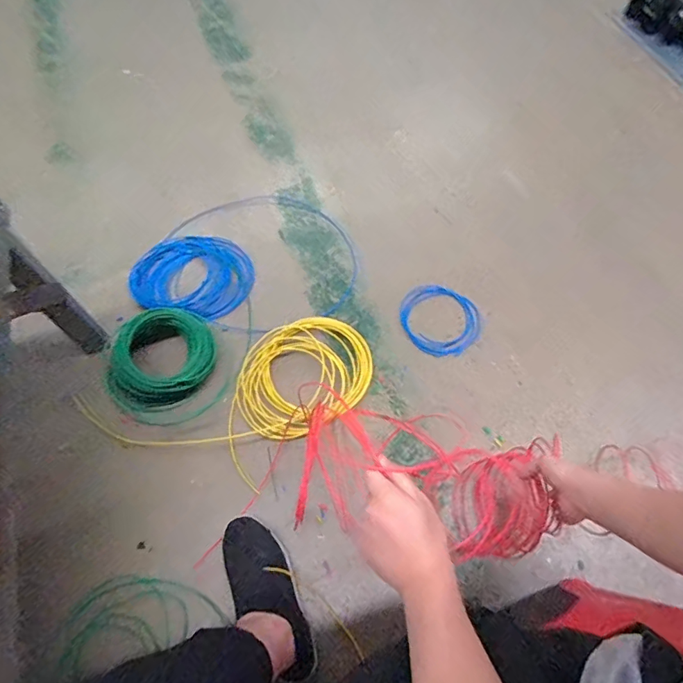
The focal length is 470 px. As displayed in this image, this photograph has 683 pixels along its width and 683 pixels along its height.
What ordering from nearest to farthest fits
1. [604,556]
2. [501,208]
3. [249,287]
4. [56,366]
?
[604,556] < [56,366] < [249,287] < [501,208]

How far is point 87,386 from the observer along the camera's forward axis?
3.292ft

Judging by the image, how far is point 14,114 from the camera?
4.839 feet

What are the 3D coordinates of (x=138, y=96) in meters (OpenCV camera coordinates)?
(-0.682, -0.822, 1.578)

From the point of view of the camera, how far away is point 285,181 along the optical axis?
137.6cm

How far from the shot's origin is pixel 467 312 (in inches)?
42.49

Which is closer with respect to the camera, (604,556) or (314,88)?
(604,556)

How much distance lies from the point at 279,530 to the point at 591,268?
1.120 m

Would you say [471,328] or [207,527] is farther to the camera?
[471,328]

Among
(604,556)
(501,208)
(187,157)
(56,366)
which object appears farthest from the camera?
(187,157)

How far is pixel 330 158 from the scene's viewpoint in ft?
4.505

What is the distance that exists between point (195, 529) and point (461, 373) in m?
0.619

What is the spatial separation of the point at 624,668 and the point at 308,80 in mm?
1687

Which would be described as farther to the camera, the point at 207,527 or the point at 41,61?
the point at 41,61

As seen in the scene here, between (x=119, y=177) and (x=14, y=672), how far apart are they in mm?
1394

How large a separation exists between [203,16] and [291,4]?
588 millimetres

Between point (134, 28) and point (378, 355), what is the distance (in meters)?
1.592

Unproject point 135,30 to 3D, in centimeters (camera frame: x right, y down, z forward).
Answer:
(-74.7, -112.9, 170.4)

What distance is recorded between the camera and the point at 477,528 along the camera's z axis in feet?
2.825

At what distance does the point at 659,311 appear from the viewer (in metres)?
1.230

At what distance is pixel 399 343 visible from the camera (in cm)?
104.1

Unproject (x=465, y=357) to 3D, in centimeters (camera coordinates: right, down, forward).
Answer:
(27.0, 3.5, 102.2)

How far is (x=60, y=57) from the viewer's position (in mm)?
1655
